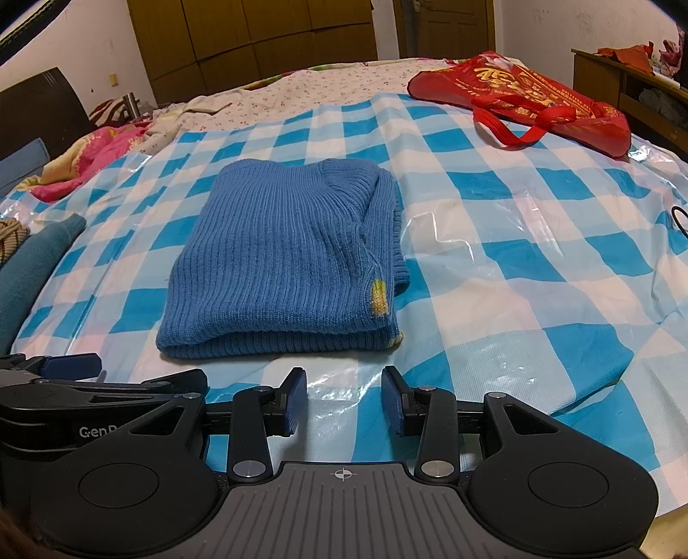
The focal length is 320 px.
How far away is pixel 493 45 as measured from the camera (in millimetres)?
2031

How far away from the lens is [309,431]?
160mm

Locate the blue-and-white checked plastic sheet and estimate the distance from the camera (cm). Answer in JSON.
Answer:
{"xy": [516, 258], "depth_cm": 22.3}

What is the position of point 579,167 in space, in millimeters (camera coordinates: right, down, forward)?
(289, -159, 292)

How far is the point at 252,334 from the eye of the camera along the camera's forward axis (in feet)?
0.63

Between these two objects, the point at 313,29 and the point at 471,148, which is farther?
the point at 313,29

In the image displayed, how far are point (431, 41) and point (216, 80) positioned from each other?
177.2cm

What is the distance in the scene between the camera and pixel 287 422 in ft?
0.29

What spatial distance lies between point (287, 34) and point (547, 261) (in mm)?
2314

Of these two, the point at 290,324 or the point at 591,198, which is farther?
the point at 591,198

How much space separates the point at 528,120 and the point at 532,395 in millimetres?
470

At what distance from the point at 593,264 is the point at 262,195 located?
0.946ft

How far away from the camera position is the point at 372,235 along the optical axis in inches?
8.33

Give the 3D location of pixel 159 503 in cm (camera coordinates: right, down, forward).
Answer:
(-3.3, 3.7, 4.1)

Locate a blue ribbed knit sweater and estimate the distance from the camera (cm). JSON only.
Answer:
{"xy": [293, 262], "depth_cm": 20.9}

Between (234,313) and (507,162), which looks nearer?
(234,313)

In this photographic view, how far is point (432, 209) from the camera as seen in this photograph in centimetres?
26.7

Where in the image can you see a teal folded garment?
[26,267]

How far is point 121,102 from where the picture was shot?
116.0cm

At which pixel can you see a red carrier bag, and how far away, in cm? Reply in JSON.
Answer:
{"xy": [525, 95], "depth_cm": 43.1}

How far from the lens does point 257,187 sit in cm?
27.8
